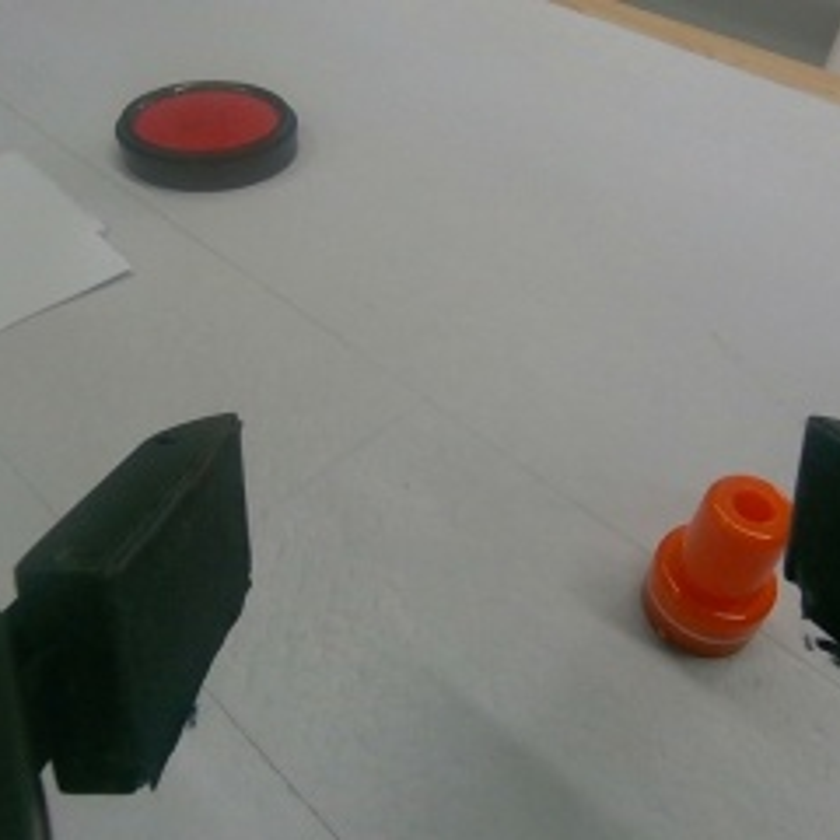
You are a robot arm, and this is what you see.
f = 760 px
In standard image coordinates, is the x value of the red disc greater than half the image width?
no

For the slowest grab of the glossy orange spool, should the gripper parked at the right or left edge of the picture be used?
left

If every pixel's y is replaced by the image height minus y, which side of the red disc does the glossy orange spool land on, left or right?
right

